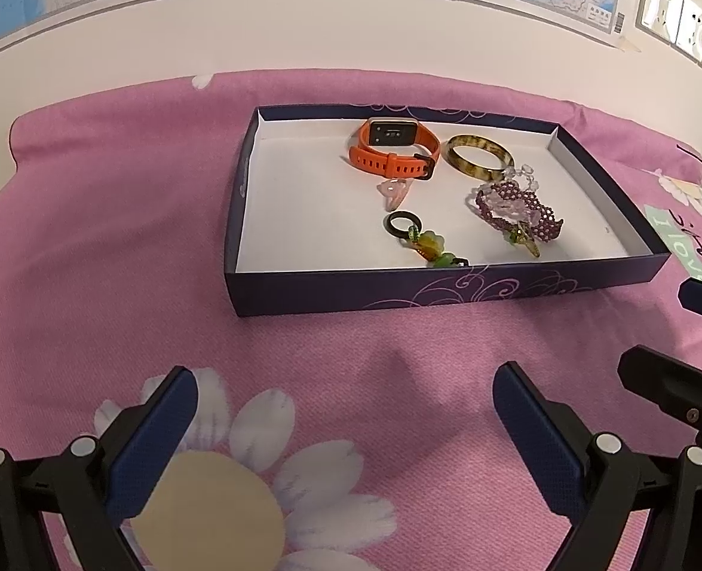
Question: what is distance of the spot at [403, 238] to the camera
Use centimetres.
Answer: 21.9 cm

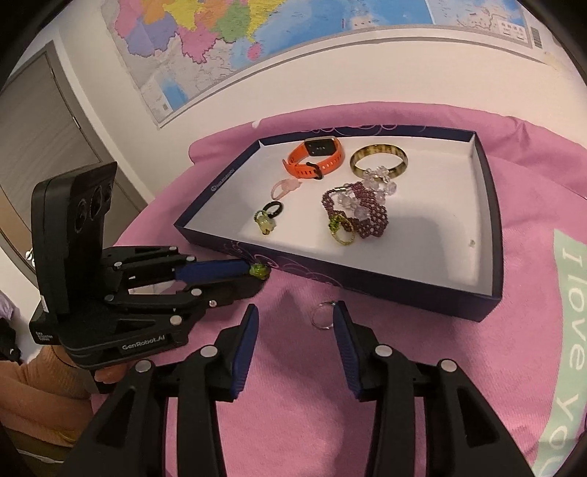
Question: what is distance of the spot at [266, 372] to the camera
Use centimetres.
Answer: 12.6 cm

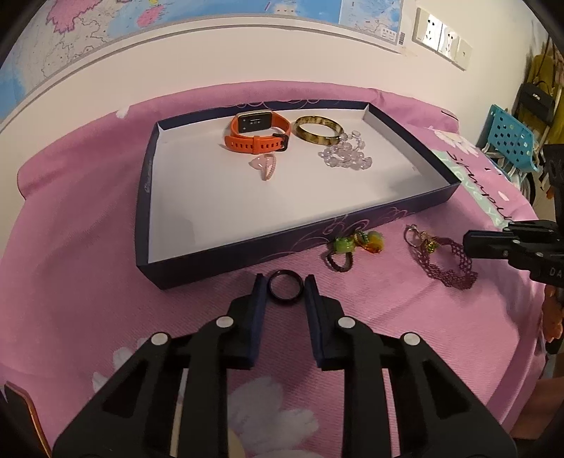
Question: what is distance of the spot at [440, 292] to the camera
Use centimetres.
Answer: 13.0 cm

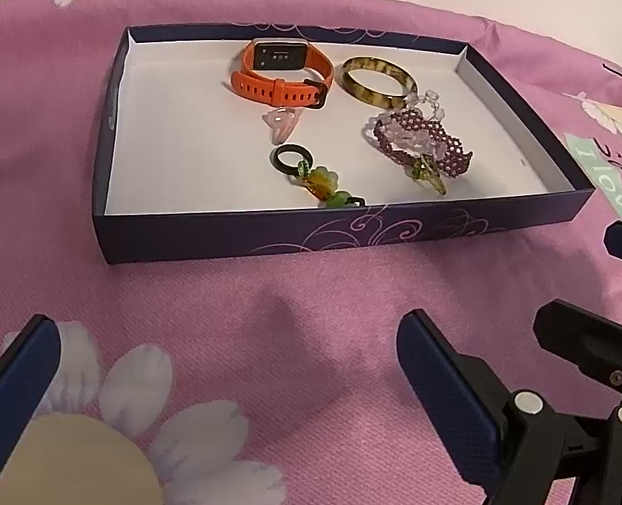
Question: what is distance of the spot at [390, 451] to the camera
Use centimetres.
Answer: 14.7 cm

